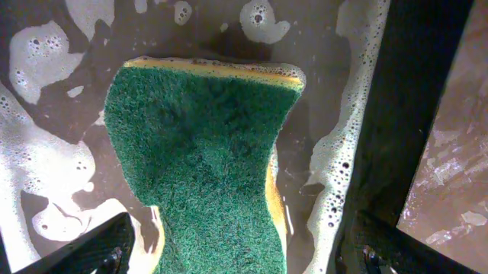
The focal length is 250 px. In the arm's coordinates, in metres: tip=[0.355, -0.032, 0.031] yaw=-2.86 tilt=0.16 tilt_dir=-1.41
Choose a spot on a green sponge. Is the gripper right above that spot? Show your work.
Green sponge: pixel (199, 160)
Where the gripper would land: (242, 214)
Error right in the image ≈ -0.017 m
Error up in the image ≈ 0.025 m
Image right, in the arm's axes = (cos(yaw), sin(yaw)) = (cos(-2.86), sin(-2.86)) = (-0.961, -0.278)
Image up, in the arm's axes = (-sin(yaw), cos(yaw)) = (0.278, -0.961)
Move = error right × image right + error up × image up = -0.017 × (-0.961, -0.278) + 0.025 × (0.278, -0.961) = (0.023, -0.019) m
New position = tip + move = (0.355, -0.032) + (0.023, -0.019) = (0.378, -0.051) m
Distance to move = √(0.023² + (-0.019)²) = 0.030 m
Lined up (within 0.02 m)? 0.030 ≥ 0.02, so no
